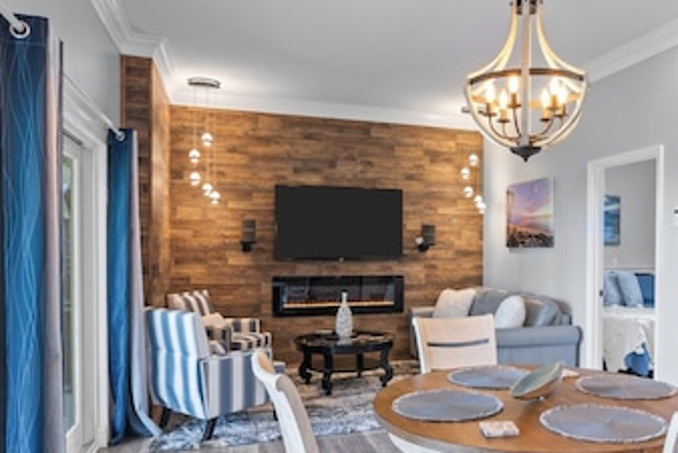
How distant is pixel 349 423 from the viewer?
14.7 feet

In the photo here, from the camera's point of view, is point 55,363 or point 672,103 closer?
point 55,363

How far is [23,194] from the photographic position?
2268mm

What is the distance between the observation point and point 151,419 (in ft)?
14.8

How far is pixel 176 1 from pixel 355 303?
368cm

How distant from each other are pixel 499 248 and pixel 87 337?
416 cm

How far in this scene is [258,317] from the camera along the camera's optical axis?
6.61m

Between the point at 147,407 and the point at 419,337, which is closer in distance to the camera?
the point at 419,337

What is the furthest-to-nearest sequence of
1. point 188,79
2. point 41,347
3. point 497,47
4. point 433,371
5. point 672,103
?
point 188,79 > point 497,47 > point 672,103 > point 433,371 > point 41,347

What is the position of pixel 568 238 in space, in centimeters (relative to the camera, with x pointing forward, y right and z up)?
(530, 205, -11)

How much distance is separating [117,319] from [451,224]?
3927 millimetres

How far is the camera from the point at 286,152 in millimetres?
6738

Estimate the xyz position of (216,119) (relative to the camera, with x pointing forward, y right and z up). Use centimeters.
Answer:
(662, -116, 105)

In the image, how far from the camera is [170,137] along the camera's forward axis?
6425 millimetres

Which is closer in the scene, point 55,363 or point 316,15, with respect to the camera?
point 55,363

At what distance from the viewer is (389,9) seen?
4.07 m

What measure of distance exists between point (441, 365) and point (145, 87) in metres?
3.21

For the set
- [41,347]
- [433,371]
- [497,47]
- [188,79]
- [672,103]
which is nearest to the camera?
[41,347]

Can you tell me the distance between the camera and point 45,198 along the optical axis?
91.0 inches

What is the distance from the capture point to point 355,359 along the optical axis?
21.7 feet

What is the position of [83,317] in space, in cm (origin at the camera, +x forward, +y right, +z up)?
(423, -154, -57)

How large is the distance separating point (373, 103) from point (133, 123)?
2.63 metres

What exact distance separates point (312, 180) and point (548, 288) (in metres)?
2.71
